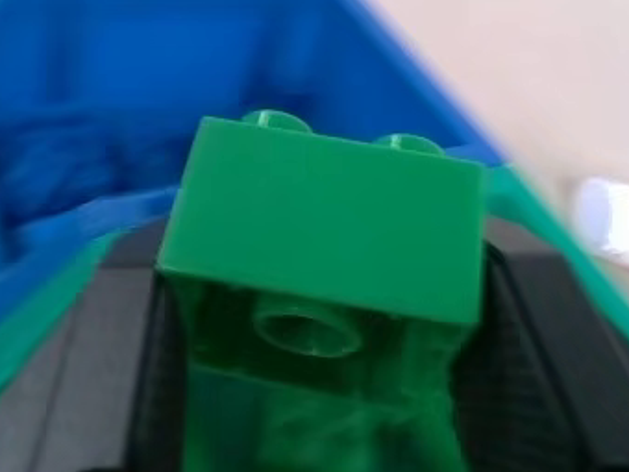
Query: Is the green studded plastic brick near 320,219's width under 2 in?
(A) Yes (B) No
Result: (A)
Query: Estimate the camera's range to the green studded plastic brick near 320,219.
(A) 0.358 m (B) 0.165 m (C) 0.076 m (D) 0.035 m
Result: (C)
